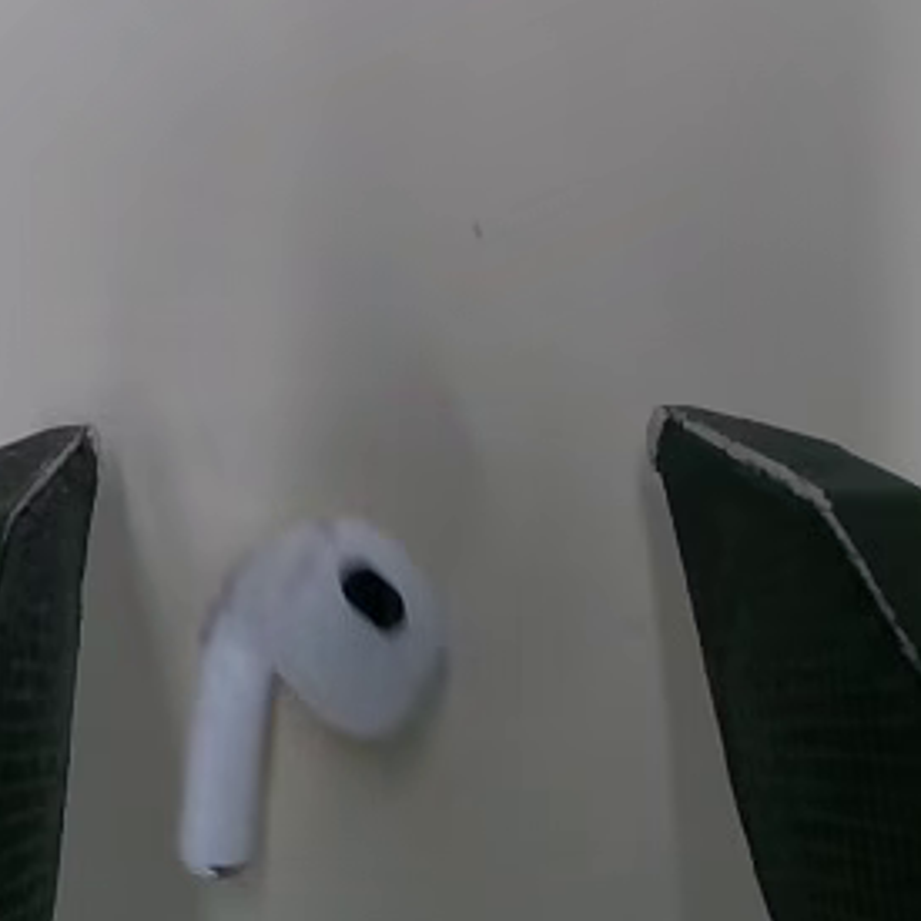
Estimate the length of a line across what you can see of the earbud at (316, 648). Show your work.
True size ≈ 2.4 cm
Edge pixels: (189, 764), (413, 562)
Apparent size = sqrt((413 - 189)^2 + (764 - 562)^2) = 302 px
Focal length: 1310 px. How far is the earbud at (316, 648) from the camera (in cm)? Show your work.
Depth = focal length * true size / apparent size = 1310 * 2.4 / 302 = 10.4 cm
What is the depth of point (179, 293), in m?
0.104
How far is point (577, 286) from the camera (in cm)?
10.5
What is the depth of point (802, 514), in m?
0.078
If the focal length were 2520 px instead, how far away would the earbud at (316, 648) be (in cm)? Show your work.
Depth = focal length * true size / apparent size = 2520 * 2.4 / 302 = 20.0 cm
